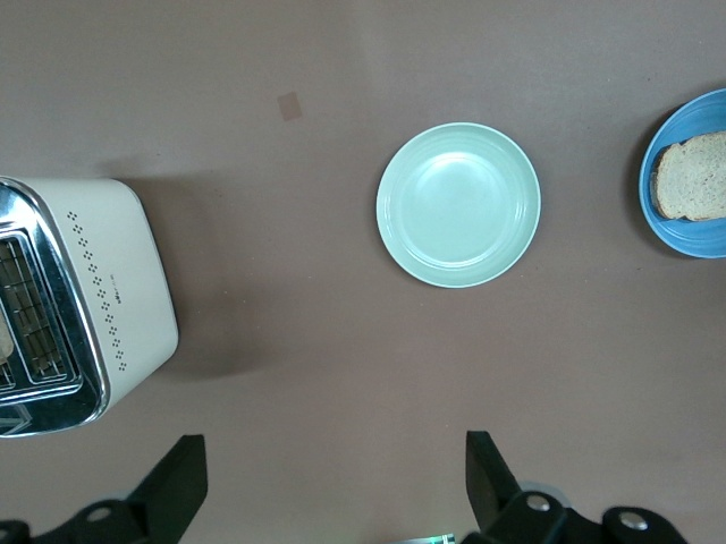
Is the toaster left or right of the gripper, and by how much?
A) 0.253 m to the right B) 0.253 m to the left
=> B
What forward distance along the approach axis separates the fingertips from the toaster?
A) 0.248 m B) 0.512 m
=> A
